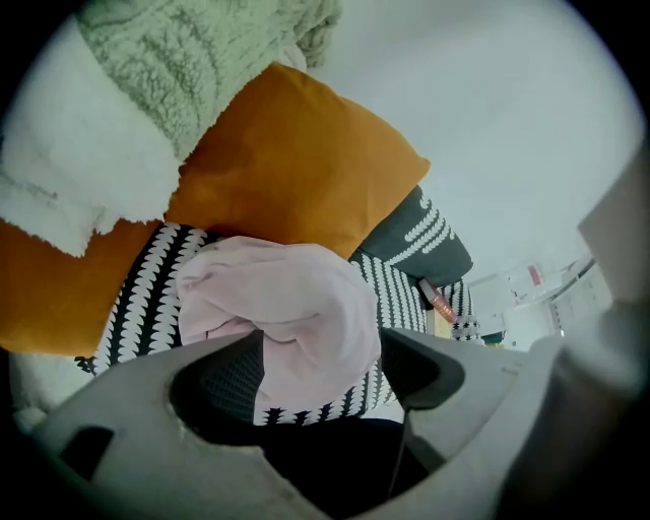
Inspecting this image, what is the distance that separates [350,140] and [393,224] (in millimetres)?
360

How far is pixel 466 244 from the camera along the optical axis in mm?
650

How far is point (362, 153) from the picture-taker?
21.5 cm

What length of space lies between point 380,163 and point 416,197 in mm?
280

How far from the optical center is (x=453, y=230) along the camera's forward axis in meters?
0.584

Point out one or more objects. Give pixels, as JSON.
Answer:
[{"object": "cloth", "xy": [295, 295]}]

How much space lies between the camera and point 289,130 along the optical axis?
16.2 cm

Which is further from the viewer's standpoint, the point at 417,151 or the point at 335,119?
the point at 417,151

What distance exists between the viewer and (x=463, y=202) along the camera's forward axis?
18.16 inches

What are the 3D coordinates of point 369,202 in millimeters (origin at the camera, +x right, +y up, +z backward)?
(88, 109, -294)

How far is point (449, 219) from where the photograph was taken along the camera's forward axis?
0.547 metres

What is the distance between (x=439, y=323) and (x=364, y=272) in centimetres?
50.5

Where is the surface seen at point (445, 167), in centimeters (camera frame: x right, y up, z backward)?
(38.0, 28.4, -37.4)

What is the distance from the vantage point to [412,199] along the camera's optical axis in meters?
0.434

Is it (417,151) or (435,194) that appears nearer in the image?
(417,151)

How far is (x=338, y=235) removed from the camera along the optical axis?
1.033 ft

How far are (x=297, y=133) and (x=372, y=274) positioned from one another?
1.713 ft

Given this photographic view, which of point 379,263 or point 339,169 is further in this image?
point 379,263
